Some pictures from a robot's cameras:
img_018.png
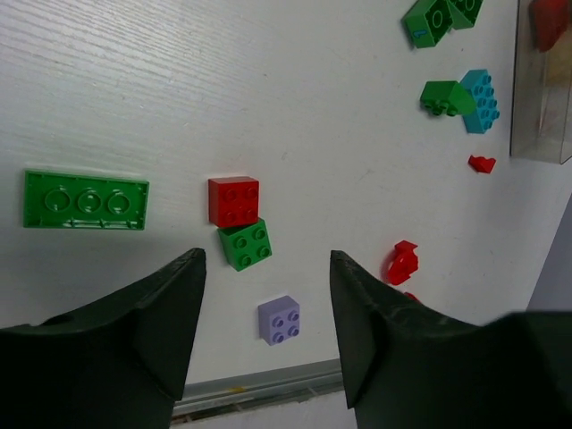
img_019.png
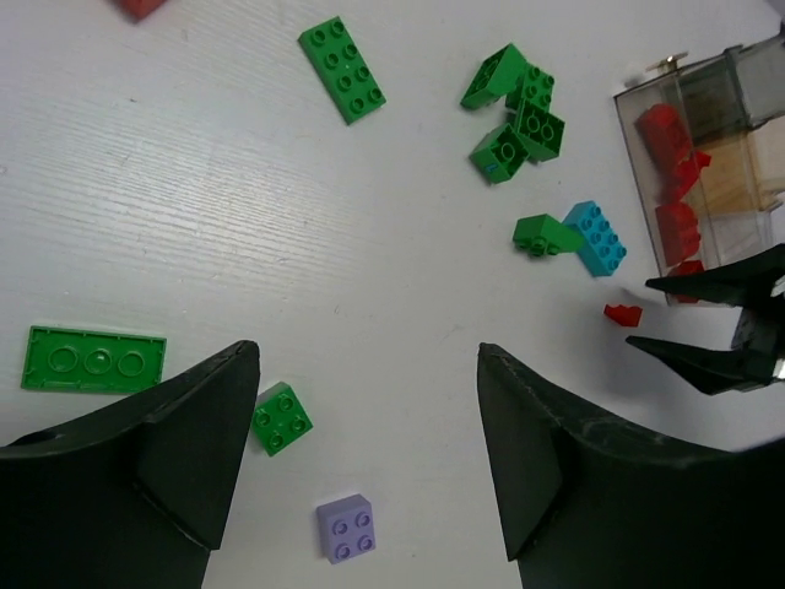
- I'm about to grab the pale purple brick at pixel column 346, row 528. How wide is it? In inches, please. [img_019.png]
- About 1.4 inches, judging by the image.
